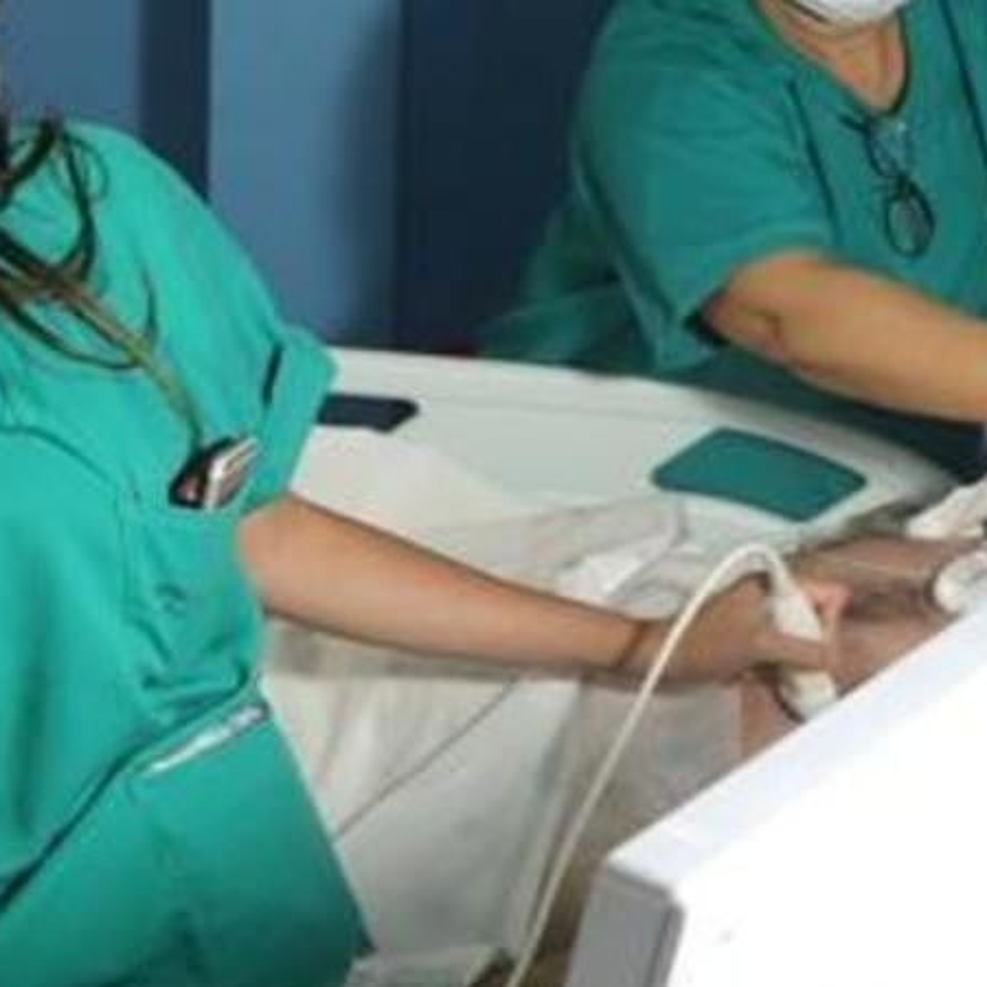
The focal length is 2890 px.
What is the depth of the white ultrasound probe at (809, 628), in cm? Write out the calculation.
Edges: (777, 552), (813, 717)
Actual size ≈ 9.0 cm
Size in the image = √((813 - 777)² + (717 - 552)²) = 169 px
Distance = focal length × actual size / size in the image = 2890 × 9.0 / 169 = 153.9 cm
